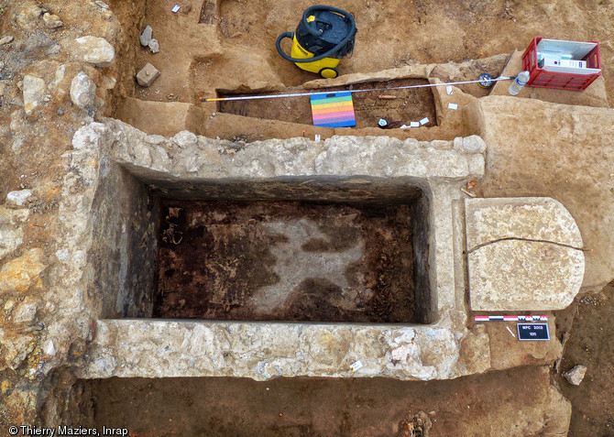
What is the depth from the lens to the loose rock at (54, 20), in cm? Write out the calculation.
Edge pixels: (42, 17), (63, 25)
Actual size across the line of sight ≈ 19.7 cm
Size in the image = sqrt((63 - 42)^2 + (25 - 17)^2) = 22 px
Focal length ≈ 360 px
Depth = focal length * actual size / size in the image = 360 * 19.7 / 22 = 322.4 cm
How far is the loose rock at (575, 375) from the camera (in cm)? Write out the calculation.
Edge pixels: (583, 365), (571, 384)
Actual size across the line of sight ≈ 24.1 cm
Size in the image = sqrt((583 - 571)^2 + (384 - 365)^2) = 22 px
Depth = focal length * actual size / size in the image = 360 * 24.1 / 22 = 394.4 cm
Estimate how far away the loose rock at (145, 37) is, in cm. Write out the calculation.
Edge pixels: (151, 27), (141, 45)
Actual size across the line of sight ≈ 22.7 cm
Size in the image = sqrt((151 - 141)^2 + (45 - 27)^2) = 21 px
Depth = focal length * actual size / size in the image = 360 * 22.7 / 21 = 389.1 cm
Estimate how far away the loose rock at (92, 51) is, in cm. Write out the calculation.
Edge pixels: (77, 50), (115, 50)
Actual size across the line of sight ≈ 33.3 cm
Size in the image = 115 - 77 = 38 px
Depth = focal length * actual size / size in the image = 360 * 33.3 / 38 = 315.5 cm
